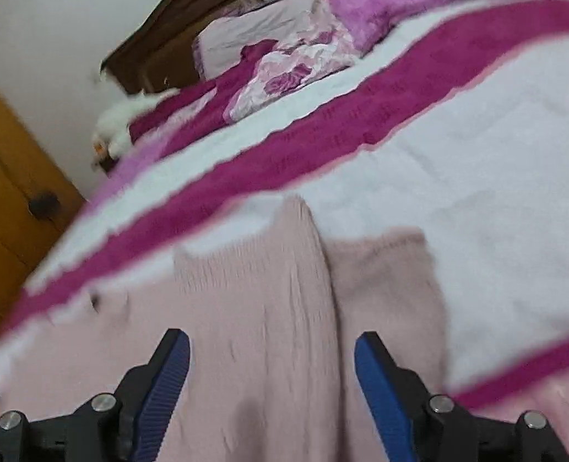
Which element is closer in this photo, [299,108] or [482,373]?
[482,373]

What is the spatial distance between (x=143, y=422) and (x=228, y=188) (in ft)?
0.993

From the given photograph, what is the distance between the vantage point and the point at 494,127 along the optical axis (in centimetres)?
17.3

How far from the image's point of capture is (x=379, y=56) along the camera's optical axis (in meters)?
0.428

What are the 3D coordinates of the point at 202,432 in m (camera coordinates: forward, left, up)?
(0.148, 0.042, -0.103)

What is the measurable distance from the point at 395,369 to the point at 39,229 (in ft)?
8.156

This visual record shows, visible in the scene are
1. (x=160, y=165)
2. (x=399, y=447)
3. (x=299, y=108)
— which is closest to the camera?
(x=399, y=447)

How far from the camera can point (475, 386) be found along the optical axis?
0.098 meters

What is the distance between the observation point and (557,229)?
0.354 ft

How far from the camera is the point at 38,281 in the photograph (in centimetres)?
71.3

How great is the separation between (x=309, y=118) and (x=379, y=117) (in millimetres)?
136

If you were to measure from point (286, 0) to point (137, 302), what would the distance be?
5.062 ft

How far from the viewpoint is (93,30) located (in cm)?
156.3

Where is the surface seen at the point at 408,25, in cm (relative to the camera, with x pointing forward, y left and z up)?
(40.8, -18.5, 30.4)

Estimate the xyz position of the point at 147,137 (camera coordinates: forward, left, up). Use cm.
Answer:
(137.5, 60.2, 42.2)

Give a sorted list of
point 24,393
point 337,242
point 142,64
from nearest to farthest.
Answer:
point 337,242 → point 24,393 → point 142,64

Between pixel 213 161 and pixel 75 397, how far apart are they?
15.11 inches

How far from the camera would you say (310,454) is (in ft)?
0.372

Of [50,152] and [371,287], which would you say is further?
[50,152]

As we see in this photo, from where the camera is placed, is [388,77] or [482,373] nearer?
[482,373]

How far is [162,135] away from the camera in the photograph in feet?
3.815

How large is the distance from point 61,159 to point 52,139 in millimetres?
191

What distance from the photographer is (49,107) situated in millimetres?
1881
